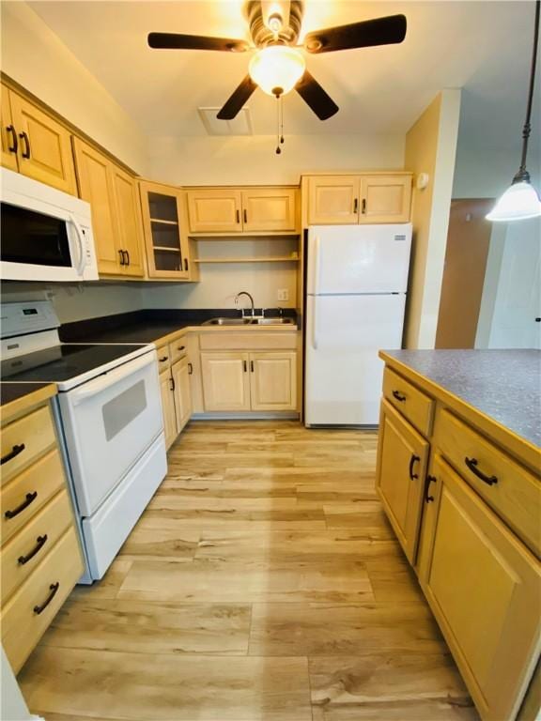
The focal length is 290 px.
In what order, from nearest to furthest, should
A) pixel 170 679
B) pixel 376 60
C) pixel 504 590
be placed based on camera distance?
pixel 504 590 < pixel 170 679 < pixel 376 60

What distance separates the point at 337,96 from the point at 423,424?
234 centimetres

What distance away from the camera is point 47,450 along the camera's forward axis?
1.05 metres

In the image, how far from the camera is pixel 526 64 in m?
1.77

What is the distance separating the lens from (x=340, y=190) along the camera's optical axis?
238 cm

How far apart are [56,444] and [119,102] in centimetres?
247

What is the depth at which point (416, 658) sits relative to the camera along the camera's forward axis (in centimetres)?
103

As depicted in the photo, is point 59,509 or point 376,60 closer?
point 59,509

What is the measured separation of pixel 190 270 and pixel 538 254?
11.7ft

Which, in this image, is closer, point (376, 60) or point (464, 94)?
point (376, 60)

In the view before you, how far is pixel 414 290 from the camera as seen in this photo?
2414 millimetres

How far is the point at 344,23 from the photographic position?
1.50m

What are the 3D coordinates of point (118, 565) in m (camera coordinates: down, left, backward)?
(0.97, 0.71, -1.39)

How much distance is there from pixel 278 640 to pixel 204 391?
6.26 ft

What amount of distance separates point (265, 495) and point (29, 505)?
1.21 metres

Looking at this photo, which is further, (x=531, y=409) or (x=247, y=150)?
(x=247, y=150)

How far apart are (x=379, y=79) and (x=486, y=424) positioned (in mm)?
2296

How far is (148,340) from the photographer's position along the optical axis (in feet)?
6.38

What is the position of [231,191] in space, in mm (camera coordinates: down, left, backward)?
(-1497, 346, -2611)

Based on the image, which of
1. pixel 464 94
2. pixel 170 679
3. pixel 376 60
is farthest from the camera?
pixel 464 94

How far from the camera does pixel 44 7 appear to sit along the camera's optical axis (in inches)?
55.0

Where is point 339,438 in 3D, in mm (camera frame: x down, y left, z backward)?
(662, -582, -2480)

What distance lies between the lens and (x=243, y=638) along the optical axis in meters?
1.09
